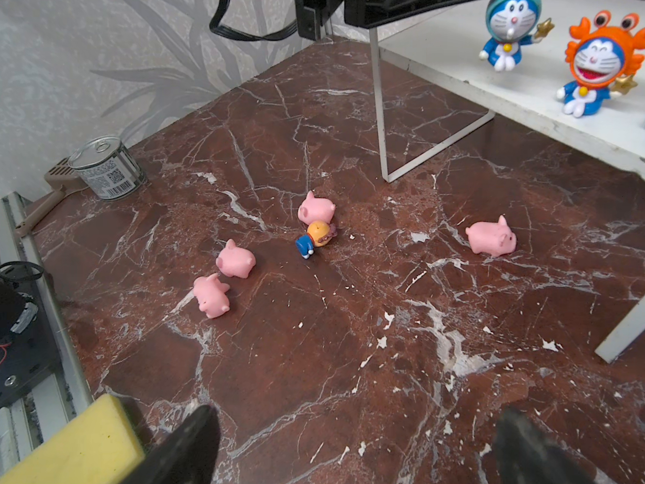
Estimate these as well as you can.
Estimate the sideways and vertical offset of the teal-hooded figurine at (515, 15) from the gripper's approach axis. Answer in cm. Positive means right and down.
[9.3, -10.6]

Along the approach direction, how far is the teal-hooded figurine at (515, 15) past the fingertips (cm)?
15.0

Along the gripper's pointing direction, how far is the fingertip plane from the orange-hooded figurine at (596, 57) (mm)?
138

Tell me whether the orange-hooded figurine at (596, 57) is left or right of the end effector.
right

